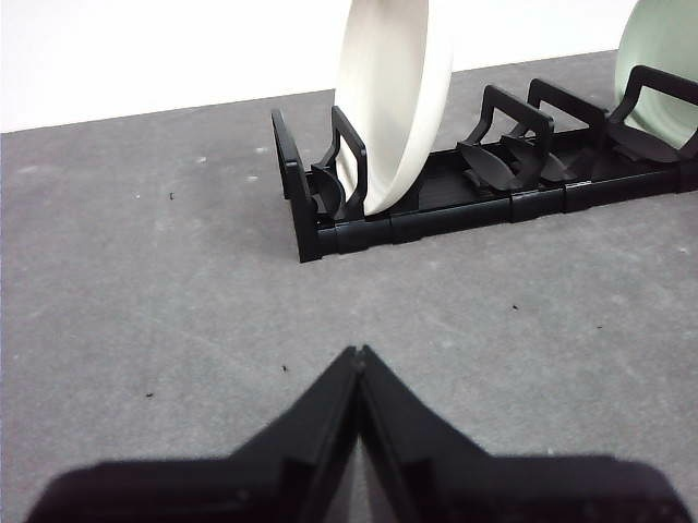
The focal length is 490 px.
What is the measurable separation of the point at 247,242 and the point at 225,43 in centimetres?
37.7

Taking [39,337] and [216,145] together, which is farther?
[216,145]

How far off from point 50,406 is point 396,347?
0.626 ft

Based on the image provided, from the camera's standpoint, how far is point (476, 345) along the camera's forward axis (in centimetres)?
28.5

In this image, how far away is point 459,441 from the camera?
0.082m

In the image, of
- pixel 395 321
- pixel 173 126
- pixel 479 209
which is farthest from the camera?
pixel 173 126

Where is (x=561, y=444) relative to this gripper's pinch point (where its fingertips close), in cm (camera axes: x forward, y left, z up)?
(10.8, -9.4, -5.5)

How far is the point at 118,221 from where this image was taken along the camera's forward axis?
0.426 metres

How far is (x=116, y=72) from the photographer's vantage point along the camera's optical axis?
63.1 cm

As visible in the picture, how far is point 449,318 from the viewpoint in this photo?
305 mm

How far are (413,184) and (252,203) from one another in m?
0.158

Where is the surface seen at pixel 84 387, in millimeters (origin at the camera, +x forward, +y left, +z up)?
(277, 151, -70)

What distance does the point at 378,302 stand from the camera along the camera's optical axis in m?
0.322

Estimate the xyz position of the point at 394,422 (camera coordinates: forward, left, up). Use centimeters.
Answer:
(8.9, -0.7, -2.9)

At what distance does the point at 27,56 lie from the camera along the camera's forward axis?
59.8cm

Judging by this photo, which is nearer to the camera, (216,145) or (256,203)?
(256,203)

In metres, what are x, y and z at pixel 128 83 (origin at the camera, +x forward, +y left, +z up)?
(0.640, 0.294, 0.230)

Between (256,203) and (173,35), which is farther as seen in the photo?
(173,35)

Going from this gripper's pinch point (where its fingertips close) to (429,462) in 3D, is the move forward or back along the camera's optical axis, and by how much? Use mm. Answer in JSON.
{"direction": "back", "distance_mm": 65}

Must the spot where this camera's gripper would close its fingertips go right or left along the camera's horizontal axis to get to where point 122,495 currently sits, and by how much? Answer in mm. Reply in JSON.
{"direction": "left", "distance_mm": 26}

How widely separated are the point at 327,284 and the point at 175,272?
0.114 meters

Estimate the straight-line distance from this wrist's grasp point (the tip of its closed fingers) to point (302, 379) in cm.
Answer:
15.7

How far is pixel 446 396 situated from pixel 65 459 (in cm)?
19.0

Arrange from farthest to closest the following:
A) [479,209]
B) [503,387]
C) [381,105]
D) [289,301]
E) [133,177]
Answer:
[133,177] > [381,105] > [479,209] > [289,301] > [503,387]

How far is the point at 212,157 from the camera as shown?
529mm

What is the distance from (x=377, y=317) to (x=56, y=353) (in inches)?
7.70

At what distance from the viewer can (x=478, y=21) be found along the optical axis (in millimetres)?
705
